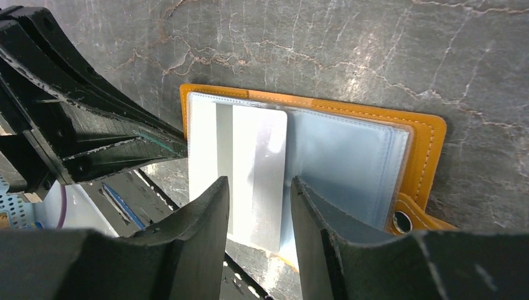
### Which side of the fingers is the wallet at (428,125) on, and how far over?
right: 68 millimetres

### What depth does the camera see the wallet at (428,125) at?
approx. 107 millimetres

